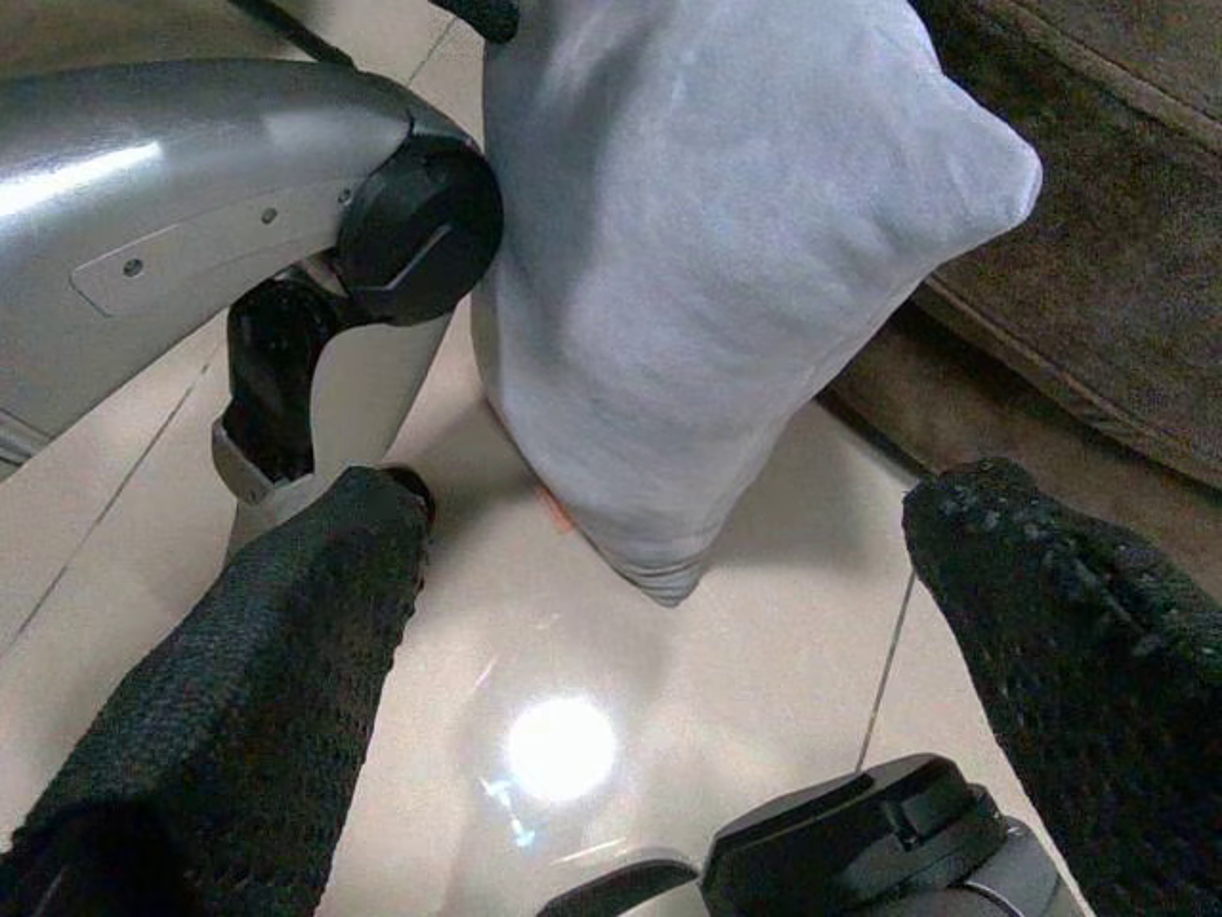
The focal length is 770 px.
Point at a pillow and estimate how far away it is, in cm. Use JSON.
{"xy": [736, 180], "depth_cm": 23.8}
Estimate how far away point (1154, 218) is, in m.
0.251
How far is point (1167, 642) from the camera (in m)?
0.060
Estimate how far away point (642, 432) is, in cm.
35.6
